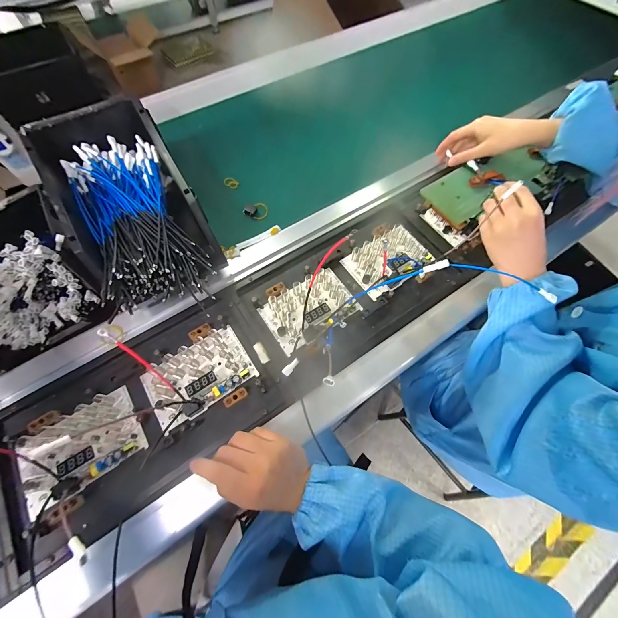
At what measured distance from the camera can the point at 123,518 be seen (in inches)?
12.45

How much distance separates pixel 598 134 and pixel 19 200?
885mm

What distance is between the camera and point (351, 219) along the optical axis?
0.500 m

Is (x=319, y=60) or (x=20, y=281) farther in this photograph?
(x=319, y=60)

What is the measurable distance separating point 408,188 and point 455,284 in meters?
0.204

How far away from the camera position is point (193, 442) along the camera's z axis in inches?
13.93

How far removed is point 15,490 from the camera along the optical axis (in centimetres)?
32.1

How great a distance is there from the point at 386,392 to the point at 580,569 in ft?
2.567

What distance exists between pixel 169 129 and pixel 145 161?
12.7 centimetres

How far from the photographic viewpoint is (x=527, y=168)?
497 millimetres

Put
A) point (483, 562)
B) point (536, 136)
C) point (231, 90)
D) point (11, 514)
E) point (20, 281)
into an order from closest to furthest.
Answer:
point (483, 562) < point (11, 514) < point (20, 281) < point (536, 136) < point (231, 90)

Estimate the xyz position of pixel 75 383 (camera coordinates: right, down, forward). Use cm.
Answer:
(-31.5, 10.1, 37.9)

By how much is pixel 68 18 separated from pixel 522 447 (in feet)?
9.421

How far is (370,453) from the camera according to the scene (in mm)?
1019

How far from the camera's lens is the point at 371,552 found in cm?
28.9

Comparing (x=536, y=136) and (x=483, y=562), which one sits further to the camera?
(x=536, y=136)

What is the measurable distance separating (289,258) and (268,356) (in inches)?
6.76

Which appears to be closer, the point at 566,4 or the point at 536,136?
the point at 536,136

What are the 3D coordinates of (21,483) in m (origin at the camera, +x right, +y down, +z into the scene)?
(-0.332, 0.202, 0.325)

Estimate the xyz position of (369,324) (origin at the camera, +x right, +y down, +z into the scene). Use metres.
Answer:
(0.089, 0.022, 0.416)

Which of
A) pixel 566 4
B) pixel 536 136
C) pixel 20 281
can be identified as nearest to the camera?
pixel 20 281

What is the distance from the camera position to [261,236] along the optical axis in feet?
1.583

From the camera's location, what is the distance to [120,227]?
36.7 cm
